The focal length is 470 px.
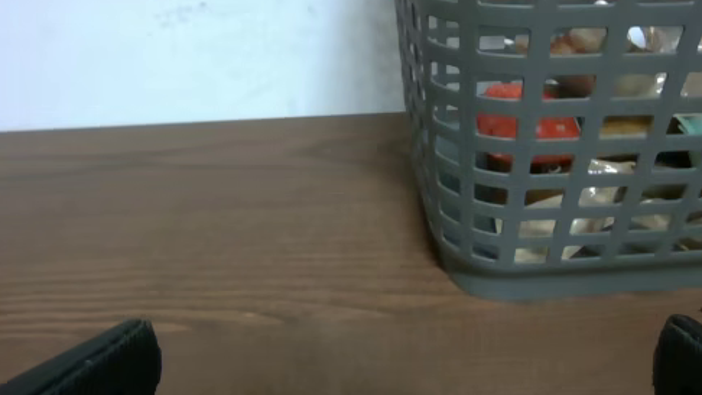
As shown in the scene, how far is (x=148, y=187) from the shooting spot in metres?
0.487

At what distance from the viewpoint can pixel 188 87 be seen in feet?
1.966

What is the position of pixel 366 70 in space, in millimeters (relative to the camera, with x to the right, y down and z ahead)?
(20, -162, 591)

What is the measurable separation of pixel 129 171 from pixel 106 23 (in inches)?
7.33

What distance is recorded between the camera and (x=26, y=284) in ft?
1.223

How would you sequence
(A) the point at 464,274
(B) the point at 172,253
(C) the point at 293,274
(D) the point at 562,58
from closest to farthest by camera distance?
(D) the point at 562,58 → (A) the point at 464,274 → (C) the point at 293,274 → (B) the point at 172,253

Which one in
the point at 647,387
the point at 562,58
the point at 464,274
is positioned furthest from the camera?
the point at 464,274

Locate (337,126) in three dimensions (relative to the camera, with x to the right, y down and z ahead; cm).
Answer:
(-1.7, -8.9, 59.1)

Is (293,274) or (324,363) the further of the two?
(293,274)

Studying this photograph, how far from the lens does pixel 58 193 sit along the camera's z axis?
19.09 inches

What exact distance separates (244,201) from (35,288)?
6.87 inches

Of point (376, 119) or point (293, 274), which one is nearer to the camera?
point (293, 274)

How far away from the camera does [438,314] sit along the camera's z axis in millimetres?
324

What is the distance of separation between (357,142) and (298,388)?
325 millimetres

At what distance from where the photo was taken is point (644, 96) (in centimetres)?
22.4

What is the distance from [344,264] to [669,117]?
24.0cm

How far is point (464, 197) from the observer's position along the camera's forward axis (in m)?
0.276

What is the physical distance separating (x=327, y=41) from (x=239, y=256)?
0.307 m

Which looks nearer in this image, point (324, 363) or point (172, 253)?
point (324, 363)

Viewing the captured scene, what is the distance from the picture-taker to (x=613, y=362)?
283mm

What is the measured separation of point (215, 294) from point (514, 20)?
0.273 metres

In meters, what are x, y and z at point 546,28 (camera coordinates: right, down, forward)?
(0.087, -0.075, 0.201)

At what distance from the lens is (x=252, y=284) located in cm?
36.0
